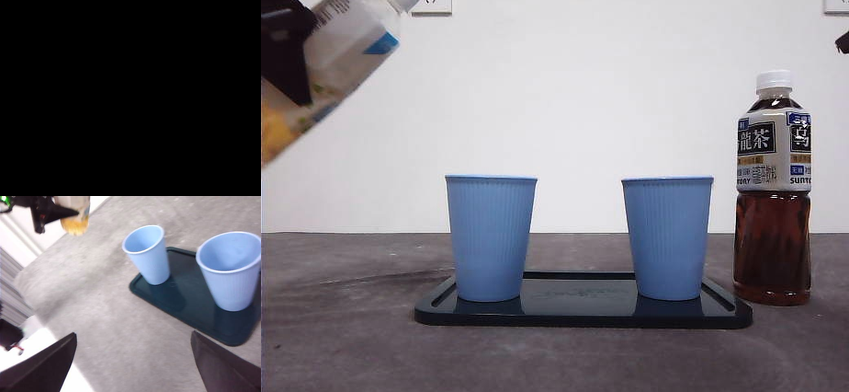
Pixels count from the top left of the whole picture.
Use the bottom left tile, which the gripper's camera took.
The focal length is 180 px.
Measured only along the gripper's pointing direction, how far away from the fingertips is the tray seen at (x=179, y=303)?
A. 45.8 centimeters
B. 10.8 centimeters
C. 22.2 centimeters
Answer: C.
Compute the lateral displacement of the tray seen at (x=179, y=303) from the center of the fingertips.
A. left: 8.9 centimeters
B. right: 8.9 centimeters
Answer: B.
